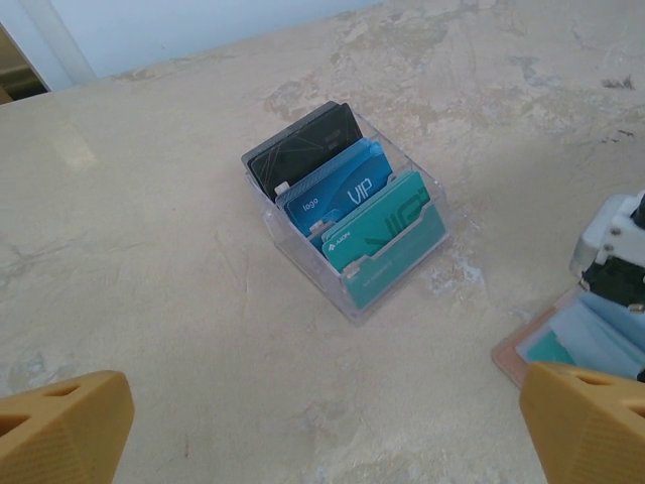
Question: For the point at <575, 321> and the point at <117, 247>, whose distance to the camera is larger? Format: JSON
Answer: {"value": "point at <117, 247>"}

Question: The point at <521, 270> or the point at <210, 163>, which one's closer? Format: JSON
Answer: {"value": "point at <521, 270>"}

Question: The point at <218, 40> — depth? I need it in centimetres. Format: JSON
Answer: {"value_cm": 55.3}

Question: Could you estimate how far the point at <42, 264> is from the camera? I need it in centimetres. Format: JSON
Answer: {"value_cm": 32.6}

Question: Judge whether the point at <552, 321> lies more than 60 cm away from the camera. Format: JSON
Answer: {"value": false}

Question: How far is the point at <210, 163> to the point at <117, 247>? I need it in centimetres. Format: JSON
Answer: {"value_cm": 11.3}

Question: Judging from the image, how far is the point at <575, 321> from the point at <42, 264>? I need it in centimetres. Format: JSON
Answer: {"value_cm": 40.5}

